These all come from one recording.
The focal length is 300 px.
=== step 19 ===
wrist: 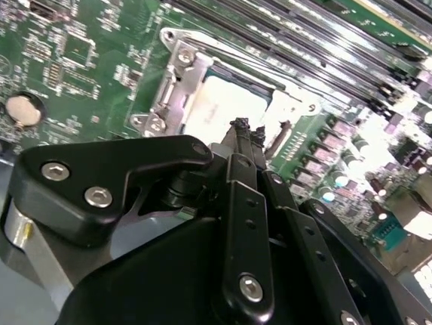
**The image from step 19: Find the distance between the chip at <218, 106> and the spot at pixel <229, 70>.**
2.1 cm.

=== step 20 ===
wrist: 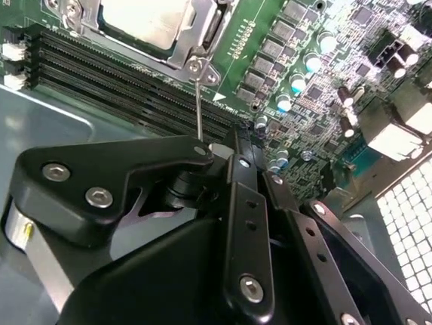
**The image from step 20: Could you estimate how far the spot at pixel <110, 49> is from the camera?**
17.2 cm.

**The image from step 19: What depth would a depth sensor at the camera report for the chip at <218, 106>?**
17.7 cm.

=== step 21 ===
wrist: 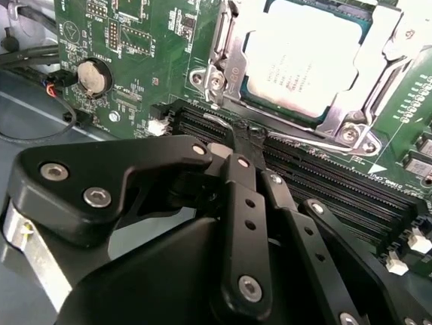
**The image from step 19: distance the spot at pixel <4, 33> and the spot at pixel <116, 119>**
7.5 cm.

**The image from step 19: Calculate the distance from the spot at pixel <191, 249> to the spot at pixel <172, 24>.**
13.1 cm.

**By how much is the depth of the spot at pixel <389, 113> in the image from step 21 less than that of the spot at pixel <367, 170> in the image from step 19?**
7.2 cm.

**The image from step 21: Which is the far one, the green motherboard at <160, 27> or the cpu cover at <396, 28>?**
The green motherboard.

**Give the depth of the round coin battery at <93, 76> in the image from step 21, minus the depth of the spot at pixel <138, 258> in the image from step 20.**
11.4 cm.

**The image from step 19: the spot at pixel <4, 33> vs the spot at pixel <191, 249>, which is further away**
The spot at pixel <4, 33>.

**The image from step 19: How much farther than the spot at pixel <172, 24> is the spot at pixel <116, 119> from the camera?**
2.9 cm.

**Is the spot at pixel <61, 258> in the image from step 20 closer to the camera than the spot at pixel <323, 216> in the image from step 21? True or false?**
True.

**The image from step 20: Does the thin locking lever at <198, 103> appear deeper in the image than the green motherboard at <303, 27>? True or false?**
True.

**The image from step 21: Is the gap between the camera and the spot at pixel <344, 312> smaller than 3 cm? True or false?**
False.

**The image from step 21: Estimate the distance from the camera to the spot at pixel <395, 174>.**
14.6 cm.

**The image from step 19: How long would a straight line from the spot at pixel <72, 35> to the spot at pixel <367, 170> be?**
20.4 cm.

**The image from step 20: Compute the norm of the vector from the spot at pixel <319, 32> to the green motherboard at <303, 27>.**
0.9 cm.

